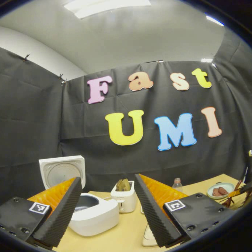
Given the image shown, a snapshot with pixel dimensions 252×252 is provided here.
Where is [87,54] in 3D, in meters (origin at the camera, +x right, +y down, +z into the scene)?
(-0.794, -1.907, 2.108)

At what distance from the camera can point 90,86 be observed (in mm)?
1181

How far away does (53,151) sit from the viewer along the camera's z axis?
3.236 feet

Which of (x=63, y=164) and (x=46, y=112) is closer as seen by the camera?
(x=63, y=164)

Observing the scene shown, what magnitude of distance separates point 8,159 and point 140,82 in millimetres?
1377

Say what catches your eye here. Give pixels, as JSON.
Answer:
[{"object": "rice cooker", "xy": [93, 213]}]

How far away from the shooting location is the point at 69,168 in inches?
20.69

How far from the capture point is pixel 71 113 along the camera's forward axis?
3.749 feet

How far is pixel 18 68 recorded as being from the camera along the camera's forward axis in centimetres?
59.2

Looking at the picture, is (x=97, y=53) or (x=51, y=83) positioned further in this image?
(x=97, y=53)

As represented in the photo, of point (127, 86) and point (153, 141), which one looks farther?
point (127, 86)

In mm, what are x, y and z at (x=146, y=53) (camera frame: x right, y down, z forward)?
(549, -1845, 2140)

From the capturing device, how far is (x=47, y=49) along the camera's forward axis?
1.48m

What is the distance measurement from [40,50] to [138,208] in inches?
114.66

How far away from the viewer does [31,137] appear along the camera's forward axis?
0.75m

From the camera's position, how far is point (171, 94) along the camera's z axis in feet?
3.26

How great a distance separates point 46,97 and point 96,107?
0.57 meters

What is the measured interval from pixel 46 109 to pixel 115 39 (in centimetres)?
207.9
